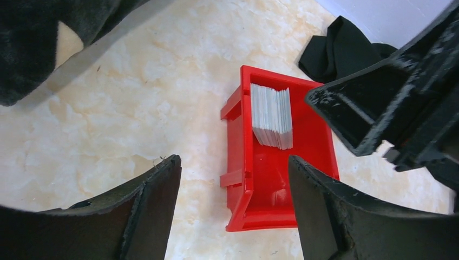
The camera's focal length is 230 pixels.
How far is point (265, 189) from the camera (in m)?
0.31
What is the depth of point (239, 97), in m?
0.27
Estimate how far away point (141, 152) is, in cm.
27.2
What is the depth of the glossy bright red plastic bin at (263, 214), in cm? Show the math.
Real size ≈ 17.9 cm
Edge pixels: (272, 72), (282, 227)
Apparent size = √((282 − 272)² + (227 − 72)²) = 155 px
Distance = focal length × real size ÷ apparent size = 230 × 17.9 ÷ 155 = 26.6 cm
